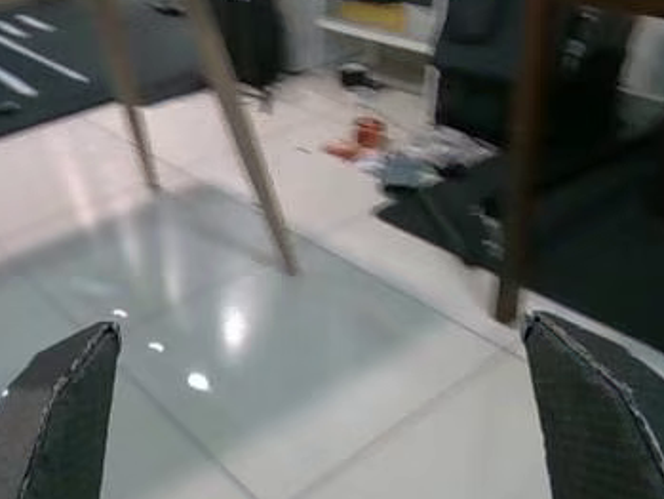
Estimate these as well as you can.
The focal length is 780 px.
I'd like the distance from the camera to the spot at pixel (604,347). Answer in a sentence. That's 3.8 inches.
What's the depth of the spot at pixel (78,429) in this frame? Tell me briefly. 3.5 inches, roughly.
Which object, the spot at pixel (539,61) or the spot at pixel (653,465), has more distance to the camera? Answer in a sentence. The spot at pixel (539,61) is more distant.
The spot at pixel (58,376) is how far from the camera? Answer in a sentence. That's 3.5 inches.
What's the distance to the spot at pixel (628,465) from the camera position? Tell me briefly. Approximately 3.3 inches.
